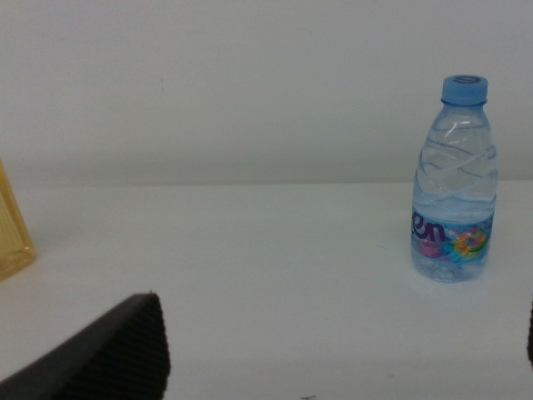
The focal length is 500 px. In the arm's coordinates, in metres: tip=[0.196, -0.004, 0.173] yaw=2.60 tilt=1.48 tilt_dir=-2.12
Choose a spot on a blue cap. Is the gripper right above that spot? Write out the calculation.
Blue cap: pixel (465, 88)
Where the gripper would land: below the picture
Error right in the picture ≈ 0.090 m
Error up in the picture ≈ 0.262 m
Picture right, in the arm's axes = (cos(yaw), sin(yaw)) = (cos(2.60), sin(2.60)) = (-0.857, 0.516)
Picture up, in the arm's axes = (-sin(yaw), cos(yaw)) = (-0.516, -0.857)
Move = error right × picture right + error up × picture up = 0.090 × (-0.857, 0.516) + 0.262 × (-0.516, -0.857) = (-0.212, -0.178) m
Goal = tip + move = (0.196, -0.004) + (-0.212, -0.178) = (-0.016, -0.182) m
Distance to move = √((-0.212)² + (-0.178)²) = 0.277 m
Lined up (within 0.02 m)? 0.277 ≥ 0.02, so no
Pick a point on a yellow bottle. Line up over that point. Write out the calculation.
Yellow bottle: pixel (3, 243)
Where the gripper would land: below the picture
Error right in the picture ≈ -0.300 m
Error up in the picture ≈ 0.295 m
Picture right, in the arm's axes = (cos(yaw), sin(yaw)) = (cos(2.60), sin(2.60)) = (-0.857, 0.516)
Picture up, in the arm's axes = (-sin(yaw), cos(yaw)) = (-0.516, -0.857)
Move = error right × picture right + error up × picture up = -0.300 × (-0.857, 0.516) + 0.295 × (-0.516, -0.857) = (0.105, -0.408) m
Goal = tip + move = (0.196, -0.004) + (0.105, -0.408) = (0.301, -0.412) m
Distance to move = √(0.105² + (-0.408)²) = 0.421 m
Lined up before moving (within 0.02 m)? 0.421 ≥ 0.02, so no
